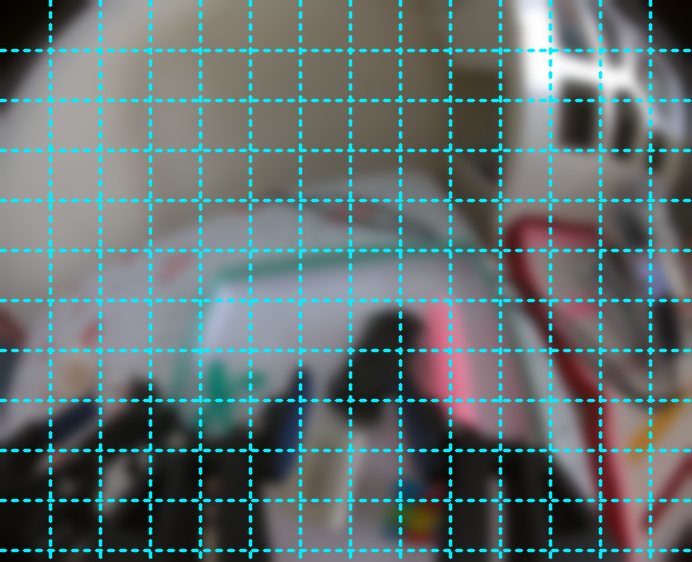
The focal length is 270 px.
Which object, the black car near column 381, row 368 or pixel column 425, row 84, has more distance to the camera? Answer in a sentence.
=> Pixel column 425, row 84 is deeper.
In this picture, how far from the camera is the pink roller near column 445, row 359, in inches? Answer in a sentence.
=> The depth is 5.5 inches.
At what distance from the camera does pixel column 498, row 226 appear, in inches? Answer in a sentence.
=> Pixel column 498, row 226 sits about 8.4 inches away.
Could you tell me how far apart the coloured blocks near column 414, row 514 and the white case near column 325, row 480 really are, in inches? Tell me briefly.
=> Roughly 1.8 inches in a straight line.
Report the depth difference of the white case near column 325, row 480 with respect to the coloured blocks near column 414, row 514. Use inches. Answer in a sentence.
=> The white case near column 325, row 480 is 0.8 inches farther back.
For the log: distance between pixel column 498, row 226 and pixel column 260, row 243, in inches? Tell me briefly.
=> Close to 10.3 inches.
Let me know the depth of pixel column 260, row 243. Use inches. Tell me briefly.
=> Close to 11.8 inches.
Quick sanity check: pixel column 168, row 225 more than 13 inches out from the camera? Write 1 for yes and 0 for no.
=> 1
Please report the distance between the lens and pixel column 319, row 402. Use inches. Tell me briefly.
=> 6.4 inches or so.
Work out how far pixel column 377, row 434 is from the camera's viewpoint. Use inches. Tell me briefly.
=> Looks like 5.6 inches.
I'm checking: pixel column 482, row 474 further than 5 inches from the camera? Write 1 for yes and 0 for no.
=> 0
